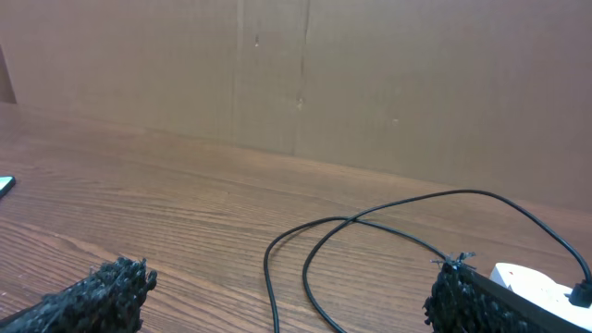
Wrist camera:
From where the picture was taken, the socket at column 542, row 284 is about 328 millimeters away.
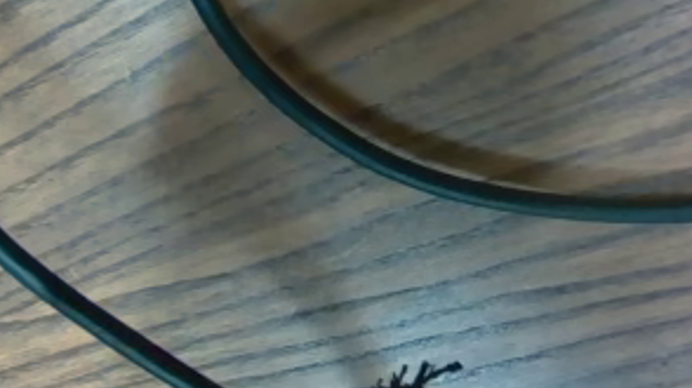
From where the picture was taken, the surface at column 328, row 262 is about 164 millimeters away.
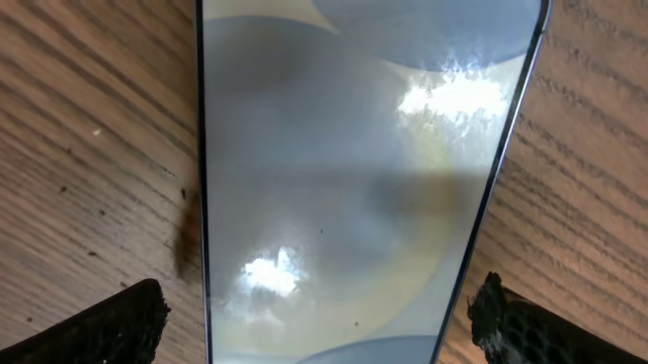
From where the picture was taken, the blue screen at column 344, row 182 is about 93 millimeters away.
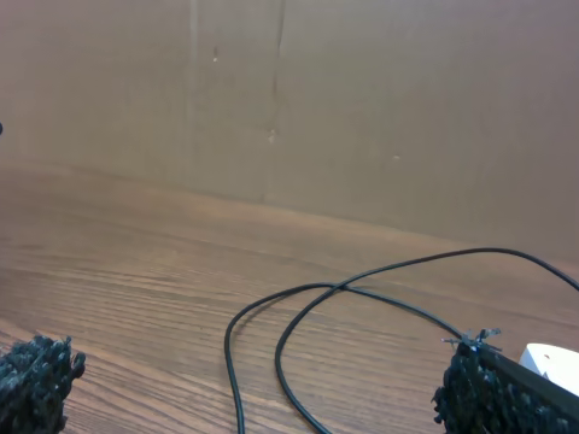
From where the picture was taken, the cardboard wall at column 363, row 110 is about 576 millimeters away.
